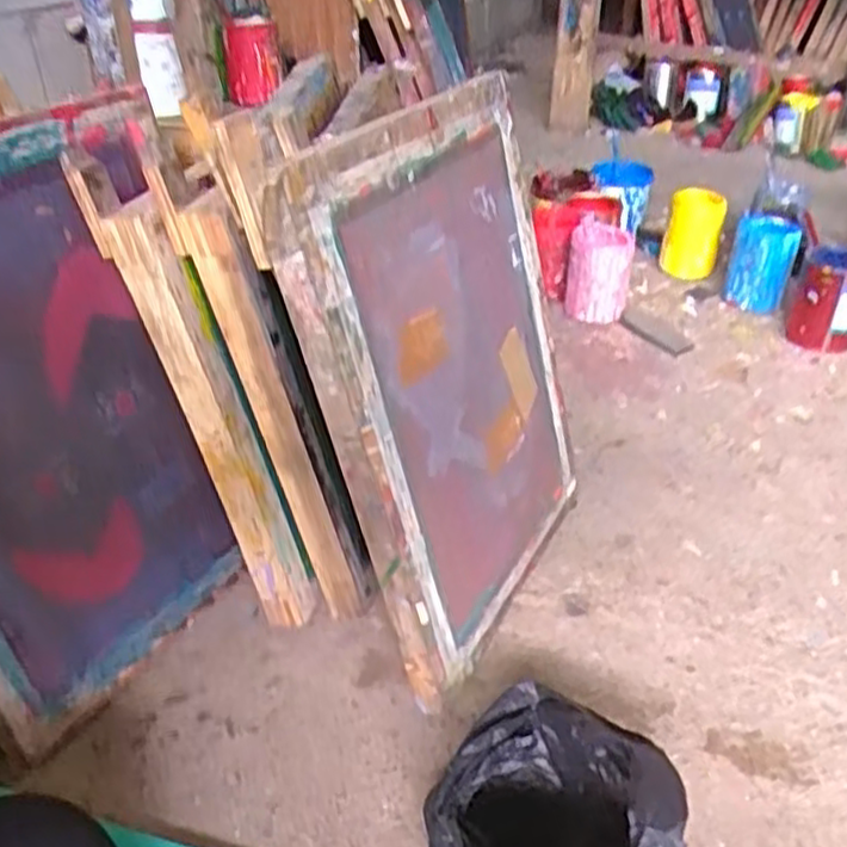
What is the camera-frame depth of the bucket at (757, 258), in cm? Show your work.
Edge pixels: (775, 215), (746, 312)
True span across the view ~ 16.9 cm
Apparent span = sqrt((775 - 746)**2 + (312 - 215)**2) = 101 px
Focal length ~ 840 px
Depth = focal length * true span / apparent span = 840 * 16.9 / 101 = 140.6 cm
